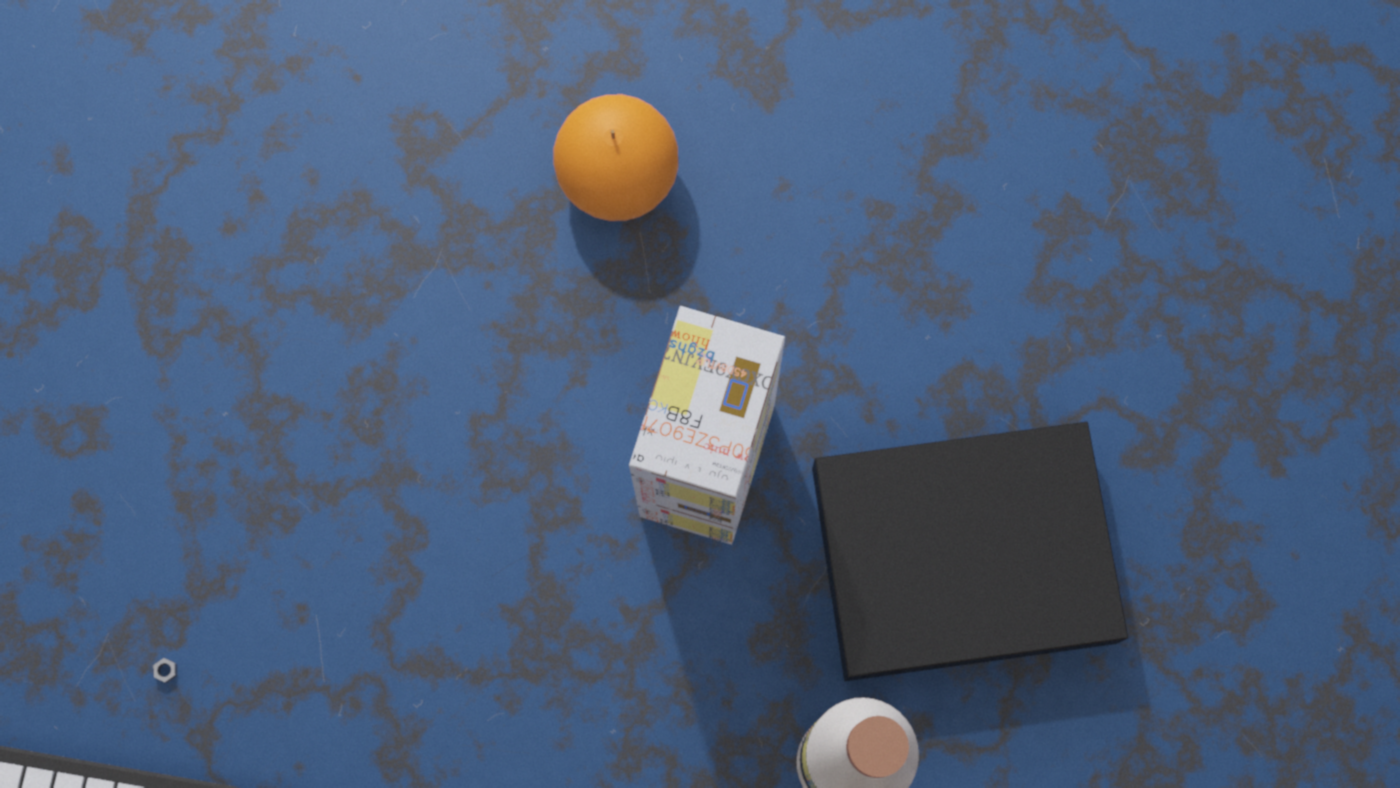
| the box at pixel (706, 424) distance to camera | 1.03 metres |
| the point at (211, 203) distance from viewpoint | 1.24 metres |
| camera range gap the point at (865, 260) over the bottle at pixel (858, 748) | 0.30 metres |
